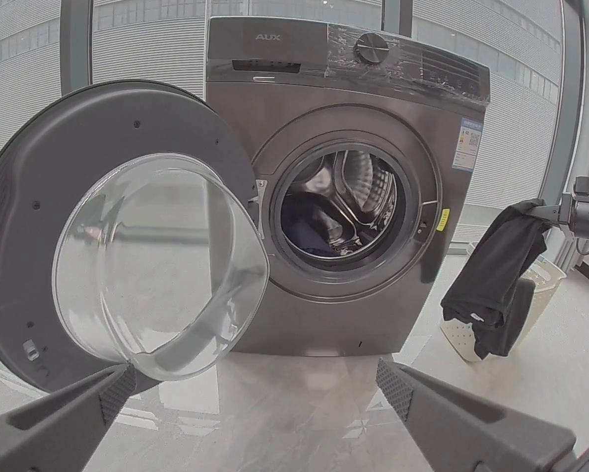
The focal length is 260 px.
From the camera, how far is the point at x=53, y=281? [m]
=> About 0.182 m
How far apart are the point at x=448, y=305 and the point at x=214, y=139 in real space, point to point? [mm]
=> About 558 mm
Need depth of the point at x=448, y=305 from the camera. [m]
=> About 0.520 m
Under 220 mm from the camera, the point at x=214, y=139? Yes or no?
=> No
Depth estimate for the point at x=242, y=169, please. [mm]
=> About 413 mm
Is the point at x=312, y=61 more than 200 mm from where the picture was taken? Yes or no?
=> Yes
